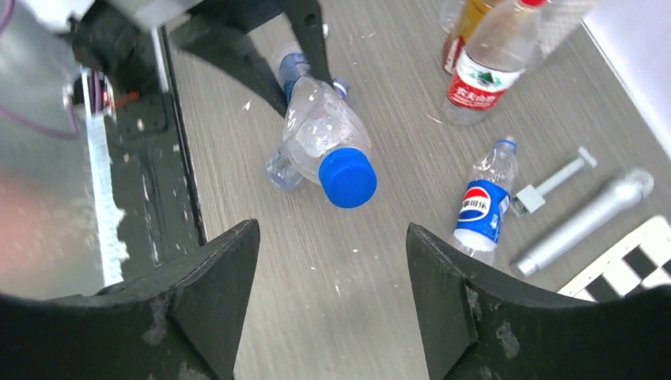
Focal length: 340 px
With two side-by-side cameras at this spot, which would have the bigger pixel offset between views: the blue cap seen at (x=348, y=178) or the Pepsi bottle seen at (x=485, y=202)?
the blue cap
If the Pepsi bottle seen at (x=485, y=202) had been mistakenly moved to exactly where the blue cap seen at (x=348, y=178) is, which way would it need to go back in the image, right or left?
right
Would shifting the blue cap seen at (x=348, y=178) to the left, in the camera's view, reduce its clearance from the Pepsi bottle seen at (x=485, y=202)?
no
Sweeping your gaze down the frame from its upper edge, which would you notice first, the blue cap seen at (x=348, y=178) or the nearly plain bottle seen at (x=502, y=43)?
the nearly plain bottle
